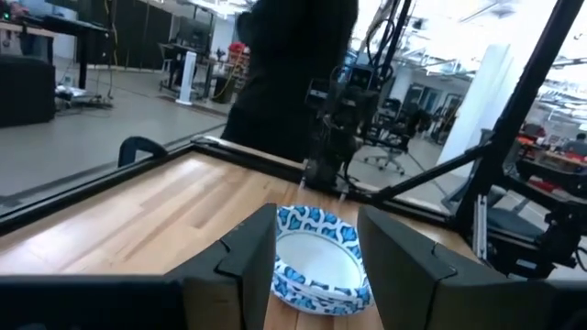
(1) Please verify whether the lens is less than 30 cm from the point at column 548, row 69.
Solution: No
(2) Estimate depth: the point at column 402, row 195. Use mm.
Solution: 857 mm, roughly.
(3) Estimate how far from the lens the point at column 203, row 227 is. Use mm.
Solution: Somewhere near 478 mm.
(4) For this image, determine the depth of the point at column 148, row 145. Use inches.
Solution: 25.8 in, roughly.
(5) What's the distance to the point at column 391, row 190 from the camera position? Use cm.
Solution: Depth: 75.7 cm.
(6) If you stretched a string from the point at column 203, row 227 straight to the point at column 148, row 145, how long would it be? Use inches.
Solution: Around 11.5 in.
